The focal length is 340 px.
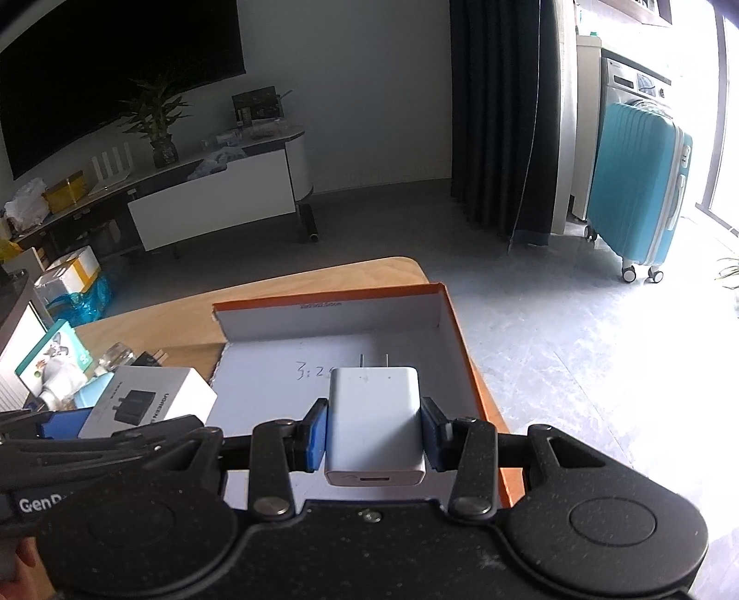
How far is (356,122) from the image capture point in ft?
4.37

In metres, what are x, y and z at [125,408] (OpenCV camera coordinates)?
(-0.128, 0.044, 0.142)

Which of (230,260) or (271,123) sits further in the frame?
(230,260)

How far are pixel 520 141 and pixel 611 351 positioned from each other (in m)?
0.70

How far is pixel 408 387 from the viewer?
5.10 inches

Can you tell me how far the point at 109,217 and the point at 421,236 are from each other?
140.0 centimetres

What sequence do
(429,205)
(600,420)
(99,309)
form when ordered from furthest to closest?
1. (429,205)
2. (99,309)
3. (600,420)

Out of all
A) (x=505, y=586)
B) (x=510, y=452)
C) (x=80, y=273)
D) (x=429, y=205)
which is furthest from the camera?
(x=429, y=205)

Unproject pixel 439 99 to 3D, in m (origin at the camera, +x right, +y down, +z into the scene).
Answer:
(0.302, -1.008, 1.284)

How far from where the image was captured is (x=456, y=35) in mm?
995

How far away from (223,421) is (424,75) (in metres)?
1.54

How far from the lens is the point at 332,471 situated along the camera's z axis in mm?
108

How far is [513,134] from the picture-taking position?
3.113ft

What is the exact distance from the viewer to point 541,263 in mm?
1099

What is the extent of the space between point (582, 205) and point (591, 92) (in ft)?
1.78

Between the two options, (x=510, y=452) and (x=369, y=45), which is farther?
(x=369, y=45)

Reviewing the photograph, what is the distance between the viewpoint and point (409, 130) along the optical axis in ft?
4.55

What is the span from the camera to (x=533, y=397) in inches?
27.96

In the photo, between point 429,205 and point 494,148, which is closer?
point 494,148

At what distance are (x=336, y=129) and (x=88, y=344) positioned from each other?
1338 mm

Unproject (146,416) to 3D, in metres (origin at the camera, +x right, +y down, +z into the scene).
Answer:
(-0.108, 0.044, 0.135)

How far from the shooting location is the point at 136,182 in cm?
99.0

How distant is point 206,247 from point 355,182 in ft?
2.47
